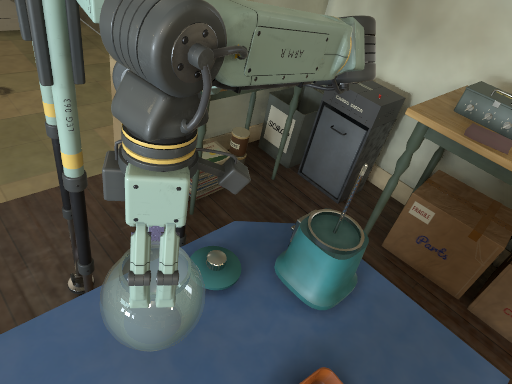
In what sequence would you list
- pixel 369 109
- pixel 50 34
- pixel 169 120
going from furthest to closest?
pixel 369 109, pixel 50 34, pixel 169 120

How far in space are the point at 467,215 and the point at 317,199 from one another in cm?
79.6

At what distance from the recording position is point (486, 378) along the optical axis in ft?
1.845

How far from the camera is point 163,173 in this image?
0.306 meters

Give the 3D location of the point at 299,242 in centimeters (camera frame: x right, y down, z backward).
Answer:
(6.9, 8.0, -58.6)

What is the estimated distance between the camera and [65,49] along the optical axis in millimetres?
697

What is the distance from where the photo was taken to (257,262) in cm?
65.0

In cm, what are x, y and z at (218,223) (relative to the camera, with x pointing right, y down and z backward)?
(-19.3, 16.2, -191.3)

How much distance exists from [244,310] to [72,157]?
542mm

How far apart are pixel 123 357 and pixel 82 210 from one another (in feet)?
1.843

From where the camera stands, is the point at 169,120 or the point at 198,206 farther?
the point at 198,206

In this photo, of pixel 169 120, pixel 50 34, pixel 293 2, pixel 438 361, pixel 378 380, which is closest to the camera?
pixel 169 120

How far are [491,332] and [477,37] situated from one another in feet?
4.584

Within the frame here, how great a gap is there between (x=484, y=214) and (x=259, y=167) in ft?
4.104

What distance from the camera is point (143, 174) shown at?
30.0cm

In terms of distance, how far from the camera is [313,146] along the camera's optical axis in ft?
7.339

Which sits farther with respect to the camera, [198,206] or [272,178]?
[272,178]

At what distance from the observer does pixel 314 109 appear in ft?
8.339

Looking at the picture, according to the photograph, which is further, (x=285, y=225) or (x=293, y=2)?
(x=293, y=2)

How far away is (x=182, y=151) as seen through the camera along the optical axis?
30.5 cm

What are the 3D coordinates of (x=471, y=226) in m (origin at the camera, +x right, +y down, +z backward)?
(0.967, 0.155, -1.668)

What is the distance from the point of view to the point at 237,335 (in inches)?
21.17

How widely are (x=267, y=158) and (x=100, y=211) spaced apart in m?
1.106
